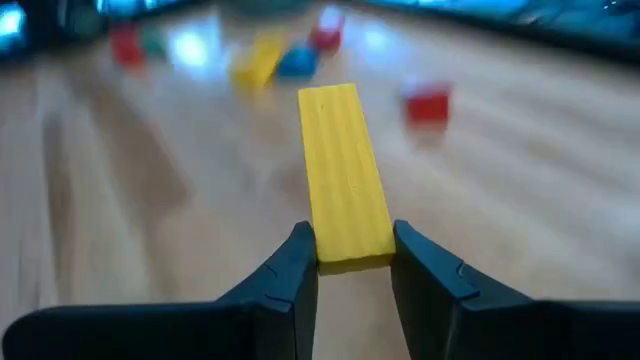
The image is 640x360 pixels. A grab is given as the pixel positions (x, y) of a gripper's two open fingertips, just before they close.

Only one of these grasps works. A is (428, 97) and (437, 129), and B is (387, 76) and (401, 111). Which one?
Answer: A

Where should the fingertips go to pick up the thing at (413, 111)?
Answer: [[391, 112], [462, 115]]

